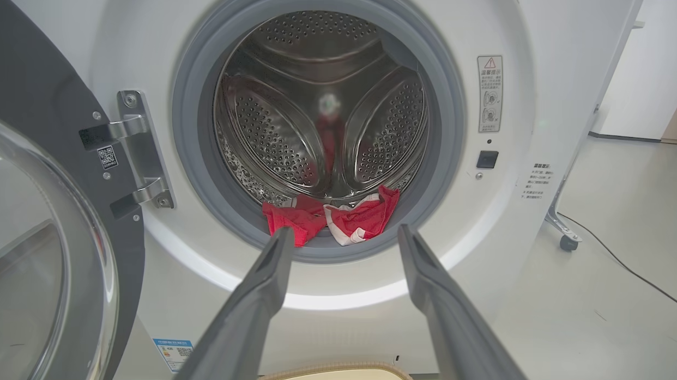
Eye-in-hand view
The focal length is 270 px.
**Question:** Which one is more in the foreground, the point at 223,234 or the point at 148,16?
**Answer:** point at 148,16

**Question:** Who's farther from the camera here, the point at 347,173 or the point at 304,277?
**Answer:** point at 347,173

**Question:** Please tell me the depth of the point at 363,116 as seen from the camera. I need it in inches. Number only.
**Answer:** 25.5

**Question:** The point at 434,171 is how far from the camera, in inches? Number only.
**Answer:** 13.1

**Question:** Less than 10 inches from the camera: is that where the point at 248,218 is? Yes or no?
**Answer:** No

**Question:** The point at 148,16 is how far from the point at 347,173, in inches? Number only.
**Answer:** 20.3

